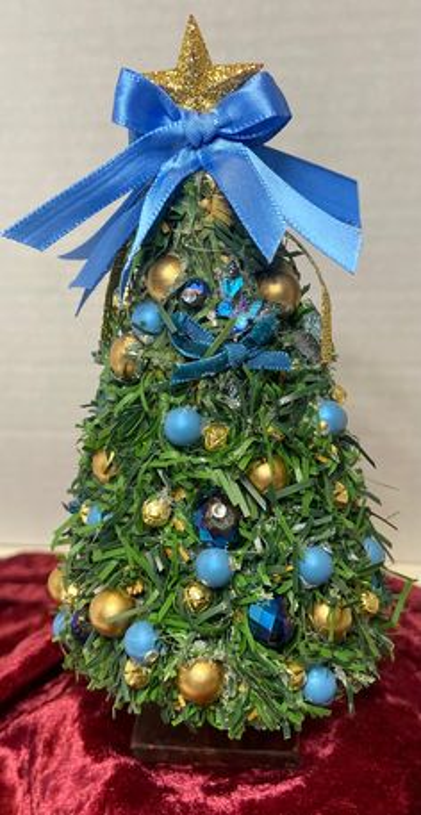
* **object width the gold ball ornament at (200, 682) (m):** 0.014
* **the small blue bow at (229, 350) measured length (m):** 0.032
* **the blue faceted ornament at (270, 623) est. width (m):** 0.014
* **the shiny gold bauble at (109, 612) width estimate (m):** 0.014
* **the gold glitter star topper grip opening (m):** 0.034
